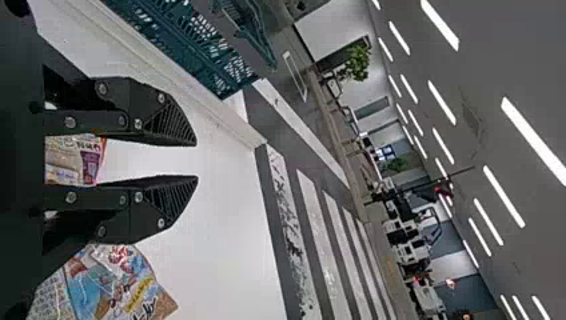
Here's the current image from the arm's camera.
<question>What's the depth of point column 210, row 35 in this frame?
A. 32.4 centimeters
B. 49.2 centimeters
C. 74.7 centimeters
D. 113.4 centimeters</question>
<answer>B. 49.2 centimeters</answer>
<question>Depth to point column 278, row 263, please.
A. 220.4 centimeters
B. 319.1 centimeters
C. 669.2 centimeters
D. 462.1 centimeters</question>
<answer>A. 220.4 centimeters</answer>
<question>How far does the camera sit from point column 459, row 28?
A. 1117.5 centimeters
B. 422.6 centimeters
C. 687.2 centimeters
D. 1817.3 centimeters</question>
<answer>B. 422.6 centimeters</answer>
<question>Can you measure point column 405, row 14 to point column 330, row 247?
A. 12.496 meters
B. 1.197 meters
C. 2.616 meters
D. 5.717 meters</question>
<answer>D. 5.717 meters</answer>
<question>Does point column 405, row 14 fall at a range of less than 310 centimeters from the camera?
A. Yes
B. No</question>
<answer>B. No</answer>
